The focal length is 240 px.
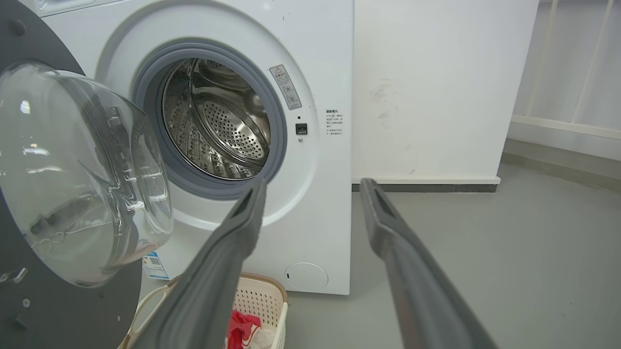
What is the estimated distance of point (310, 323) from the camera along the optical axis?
2.015ft

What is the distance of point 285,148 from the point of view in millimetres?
500

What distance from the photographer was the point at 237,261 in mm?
79

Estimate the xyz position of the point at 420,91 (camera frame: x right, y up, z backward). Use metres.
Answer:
(0.458, 0.330, -0.959)

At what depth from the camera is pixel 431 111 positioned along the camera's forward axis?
0.986m

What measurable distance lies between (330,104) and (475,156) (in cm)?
93.0

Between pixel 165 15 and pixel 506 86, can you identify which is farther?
pixel 506 86

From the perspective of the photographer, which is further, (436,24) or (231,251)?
(436,24)

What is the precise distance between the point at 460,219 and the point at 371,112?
0.561 m

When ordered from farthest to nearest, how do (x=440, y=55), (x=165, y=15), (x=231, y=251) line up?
1. (x=440, y=55)
2. (x=165, y=15)
3. (x=231, y=251)

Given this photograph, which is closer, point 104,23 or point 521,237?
point 104,23

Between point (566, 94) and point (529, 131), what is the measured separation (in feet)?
0.864

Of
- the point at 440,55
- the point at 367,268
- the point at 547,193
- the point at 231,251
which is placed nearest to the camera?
the point at 231,251

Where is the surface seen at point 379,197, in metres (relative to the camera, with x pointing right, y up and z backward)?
(0.030, -0.010, -0.098)

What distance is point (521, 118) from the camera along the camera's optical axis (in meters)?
1.369

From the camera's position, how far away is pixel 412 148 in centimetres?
105.9

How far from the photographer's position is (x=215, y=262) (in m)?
0.071

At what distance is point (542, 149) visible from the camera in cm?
135.1

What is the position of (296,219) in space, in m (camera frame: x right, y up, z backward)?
(-0.025, -0.108, -0.549)

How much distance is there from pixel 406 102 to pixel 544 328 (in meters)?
0.822

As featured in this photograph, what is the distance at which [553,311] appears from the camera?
0.575 meters

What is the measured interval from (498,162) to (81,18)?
4.673ft

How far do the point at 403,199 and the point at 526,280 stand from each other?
0.508 m
